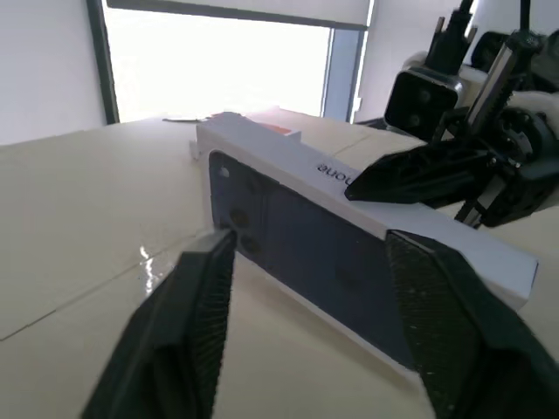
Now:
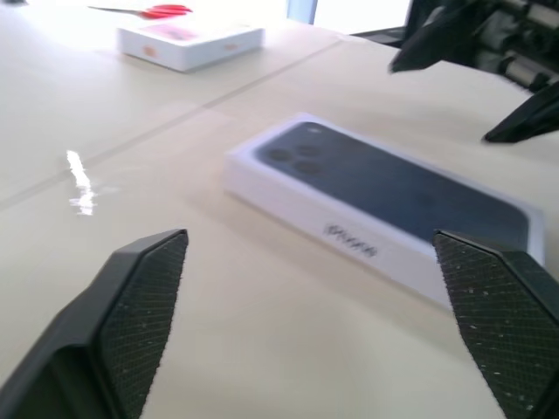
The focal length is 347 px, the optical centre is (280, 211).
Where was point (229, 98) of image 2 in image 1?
hidden
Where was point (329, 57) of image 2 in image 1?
[356, 151]
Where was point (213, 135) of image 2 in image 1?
hidden
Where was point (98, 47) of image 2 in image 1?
[176, 152]
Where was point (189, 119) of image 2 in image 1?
hidden
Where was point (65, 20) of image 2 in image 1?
[153, 131]
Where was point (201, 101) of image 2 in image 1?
hidden
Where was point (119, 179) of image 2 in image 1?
hidden
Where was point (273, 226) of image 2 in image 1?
hidden
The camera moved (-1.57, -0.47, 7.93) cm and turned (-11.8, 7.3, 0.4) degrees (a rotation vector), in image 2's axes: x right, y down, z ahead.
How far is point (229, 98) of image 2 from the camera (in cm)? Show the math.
Same point in image 1: hidden, so can't triangulate
Estimated depth ~ 31.6 cm
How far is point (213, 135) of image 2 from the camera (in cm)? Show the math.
Same point in image 1: hidden, so can't triangulate
Estimated depth ~ 25.7 cm
